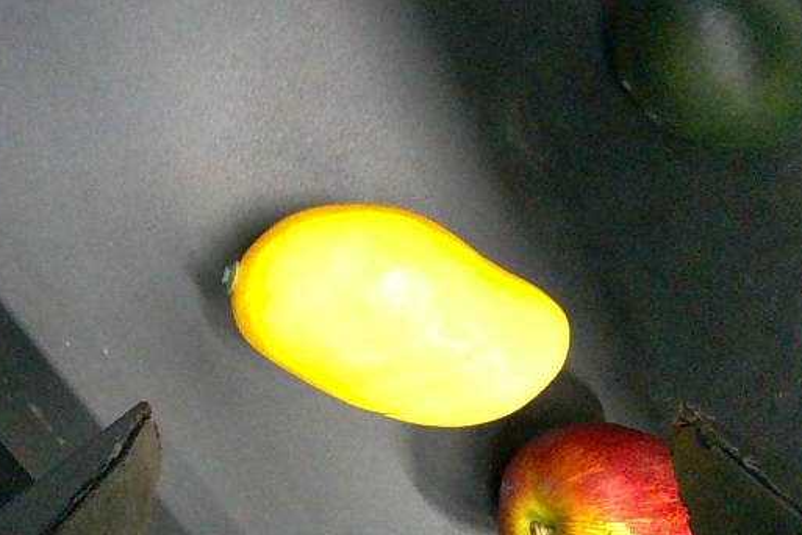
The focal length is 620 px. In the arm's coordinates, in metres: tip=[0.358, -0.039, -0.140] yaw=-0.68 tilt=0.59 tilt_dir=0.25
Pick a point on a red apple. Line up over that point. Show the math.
Red apple: at (601, 524)
Going straight down, the gripper lands at: (272, 340)
Error right in the image ≈ 0.101 m
Error up in the image ≈ -0.060 m
Image right, in the arm's axes = (cos(yaw), sin(yaw)) = (cos(-0.68), sin(-0.68)) = (0.778, -0.629)
Image up, in the arm's axes = (-sin(yaw), cos(yaw)) = (0.629, 0.778)
Move = error right × image right + error up × image up = 0.101 × (0.778, -0.629) + (-0.060) × (0.629, 0.778) = (0.041, -0.110) m
New position = tip + move = (0.358, -0.039) + (0.041, -0.110) = (0.399, -0.149) m
Length of the move = √(0.041² + (-0.110)²) = 0.117 m
Already lined up (within 0.02 m)? 0.117 ≥ 0.02, so no
